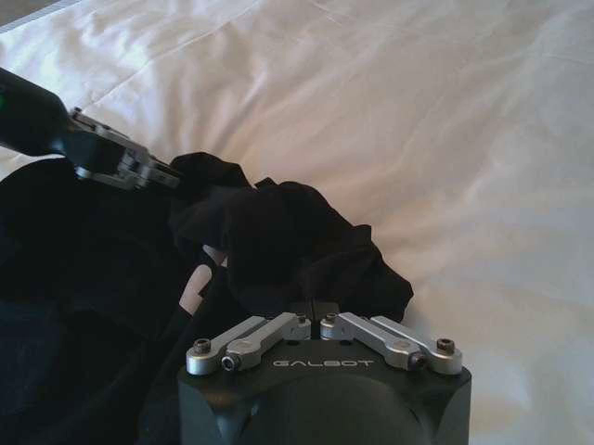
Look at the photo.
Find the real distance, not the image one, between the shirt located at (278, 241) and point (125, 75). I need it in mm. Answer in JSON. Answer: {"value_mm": 319}
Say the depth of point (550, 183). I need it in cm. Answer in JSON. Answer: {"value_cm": 33.6}
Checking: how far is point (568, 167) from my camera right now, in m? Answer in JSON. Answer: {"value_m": 0.347}
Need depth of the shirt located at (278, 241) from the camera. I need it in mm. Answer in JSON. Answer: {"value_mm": 258}
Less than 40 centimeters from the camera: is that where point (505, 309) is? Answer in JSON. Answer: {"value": true}
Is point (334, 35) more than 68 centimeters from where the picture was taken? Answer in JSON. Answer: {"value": false}
